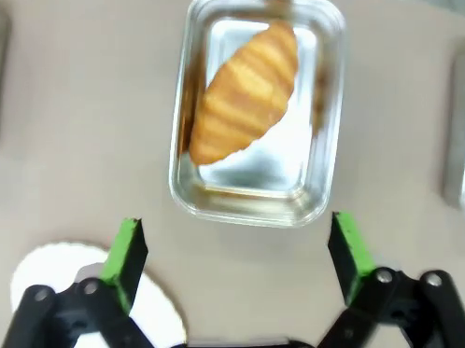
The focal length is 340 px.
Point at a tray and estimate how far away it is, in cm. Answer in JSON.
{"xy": [274, 184], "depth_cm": 30.9}
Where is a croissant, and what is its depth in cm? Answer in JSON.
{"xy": [247, 95], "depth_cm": 26.0}
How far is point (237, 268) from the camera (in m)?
0.319
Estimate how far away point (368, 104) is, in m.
0.301
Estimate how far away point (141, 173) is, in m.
0.320
